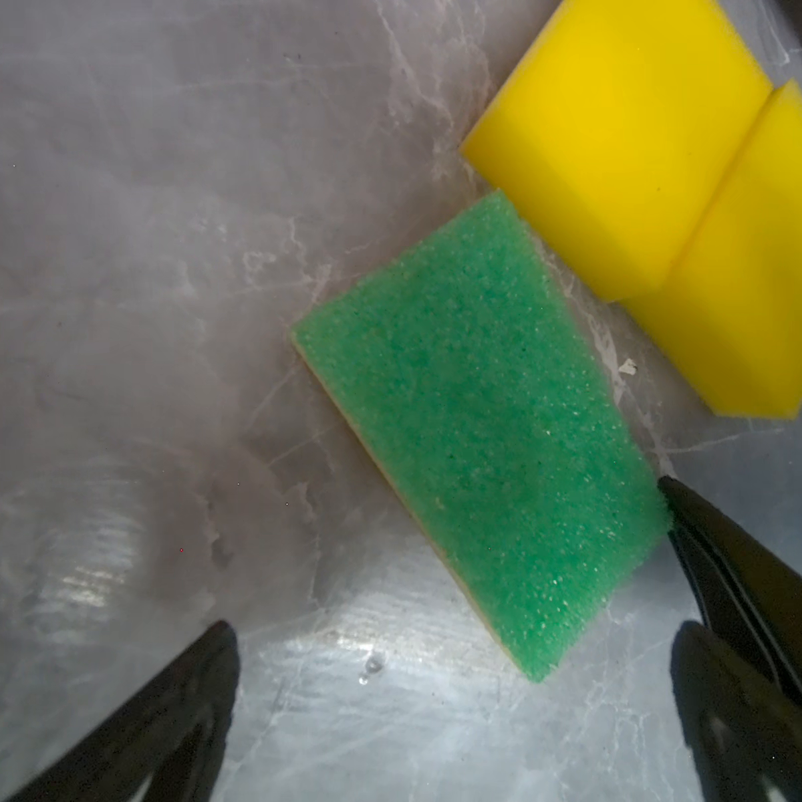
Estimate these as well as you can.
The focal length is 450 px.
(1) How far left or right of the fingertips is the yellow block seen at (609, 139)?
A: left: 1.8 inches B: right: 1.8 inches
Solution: B
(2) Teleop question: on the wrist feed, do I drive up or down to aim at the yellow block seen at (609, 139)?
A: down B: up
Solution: B
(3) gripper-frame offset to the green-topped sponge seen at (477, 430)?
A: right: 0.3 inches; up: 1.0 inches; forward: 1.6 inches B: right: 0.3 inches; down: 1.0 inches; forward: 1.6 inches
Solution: A
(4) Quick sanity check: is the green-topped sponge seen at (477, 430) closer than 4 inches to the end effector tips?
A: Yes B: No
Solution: A
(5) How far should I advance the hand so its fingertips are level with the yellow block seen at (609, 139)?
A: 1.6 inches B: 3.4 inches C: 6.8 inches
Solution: B
